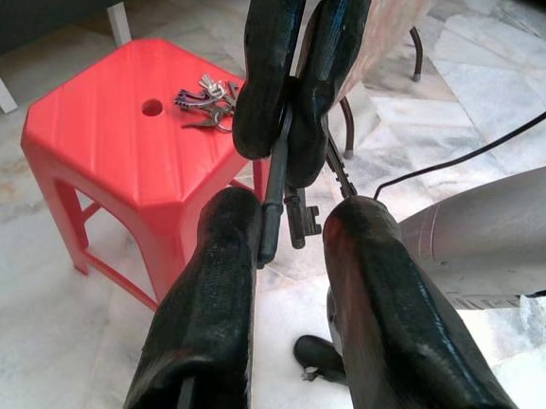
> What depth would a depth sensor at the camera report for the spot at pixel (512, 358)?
827 mm
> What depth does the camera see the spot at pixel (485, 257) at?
269 mm
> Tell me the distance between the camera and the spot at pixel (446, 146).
1177 mm
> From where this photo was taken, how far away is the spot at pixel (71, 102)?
514 mm
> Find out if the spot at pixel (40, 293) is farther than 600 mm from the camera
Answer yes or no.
yes
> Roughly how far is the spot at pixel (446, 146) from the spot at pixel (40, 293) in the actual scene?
1157 mm
